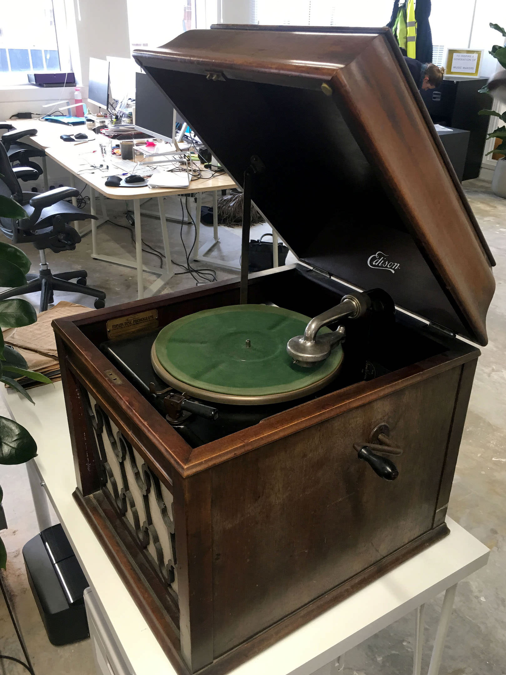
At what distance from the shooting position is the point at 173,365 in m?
0.77

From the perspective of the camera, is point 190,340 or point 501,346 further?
point 501,346

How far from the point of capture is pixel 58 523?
1610 mm

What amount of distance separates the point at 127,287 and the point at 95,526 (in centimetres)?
280

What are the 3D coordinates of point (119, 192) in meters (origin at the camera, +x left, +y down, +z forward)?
(0.70, -0.76, 2.84)

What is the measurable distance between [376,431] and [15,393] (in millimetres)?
977

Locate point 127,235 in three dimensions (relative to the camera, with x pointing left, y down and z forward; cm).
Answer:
(104, -85, 453)

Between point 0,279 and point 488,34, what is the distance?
21.8 ft

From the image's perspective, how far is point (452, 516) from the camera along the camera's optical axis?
189cm

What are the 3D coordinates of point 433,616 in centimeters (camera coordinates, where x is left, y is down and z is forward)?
(-52, 81, 158)

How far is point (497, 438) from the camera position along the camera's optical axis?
2283 mm

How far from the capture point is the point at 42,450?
1.13 m

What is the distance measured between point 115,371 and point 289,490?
28 centimetres

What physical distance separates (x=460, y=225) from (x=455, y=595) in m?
1.30

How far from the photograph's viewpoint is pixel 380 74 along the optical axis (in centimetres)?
52

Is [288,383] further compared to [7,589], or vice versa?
[7,589]

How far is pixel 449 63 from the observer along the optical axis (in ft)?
20.1

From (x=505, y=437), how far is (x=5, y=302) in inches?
80.9

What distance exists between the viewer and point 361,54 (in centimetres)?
51

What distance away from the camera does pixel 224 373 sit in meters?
0.77

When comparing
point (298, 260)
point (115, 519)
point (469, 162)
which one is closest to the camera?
point (115, 519)

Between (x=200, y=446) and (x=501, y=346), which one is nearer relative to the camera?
(x=200, y=446)

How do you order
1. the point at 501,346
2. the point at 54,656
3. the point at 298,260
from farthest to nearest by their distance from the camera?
the point at 501,346, the point at 54,656, the point at 298,260
